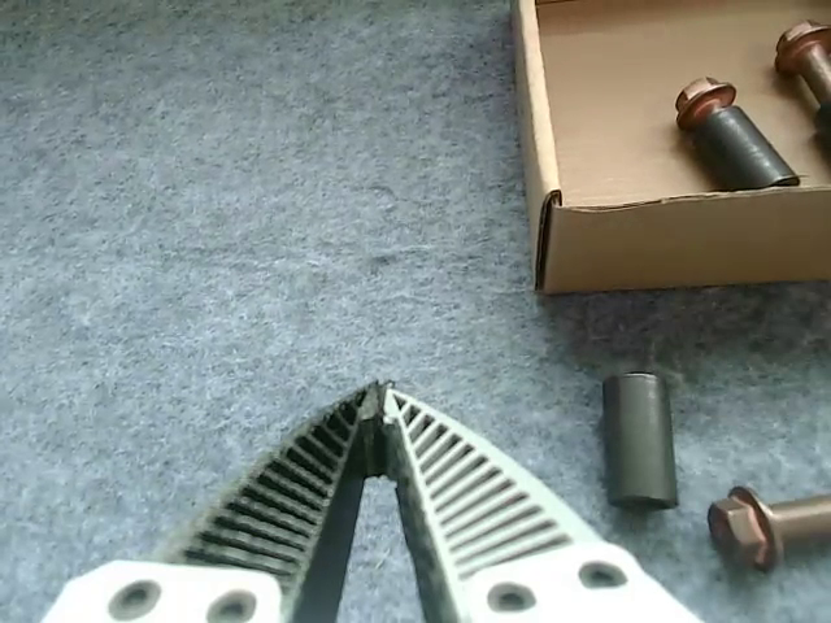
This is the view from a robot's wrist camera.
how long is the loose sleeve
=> 35 mm
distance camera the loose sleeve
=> 156 mm
